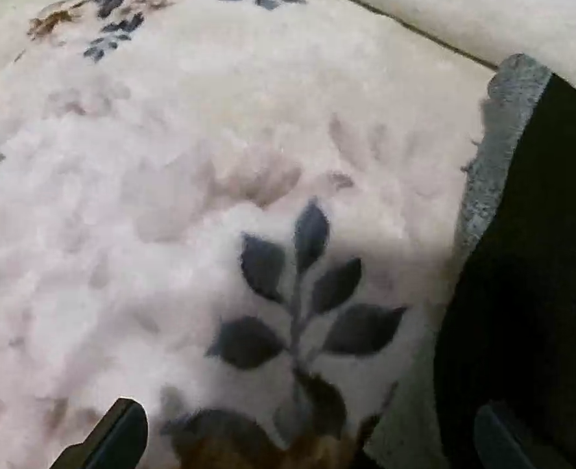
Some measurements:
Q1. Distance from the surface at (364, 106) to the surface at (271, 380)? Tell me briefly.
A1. I'd say 12.1 centimetres.

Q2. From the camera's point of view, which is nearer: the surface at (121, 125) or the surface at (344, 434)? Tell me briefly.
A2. Pretty sure it's the surface at (344, 434).

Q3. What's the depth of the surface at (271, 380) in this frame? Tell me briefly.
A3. 12.3 centimetres or so.

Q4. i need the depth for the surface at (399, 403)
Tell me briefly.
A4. About 11.9 centimetres from the camera.

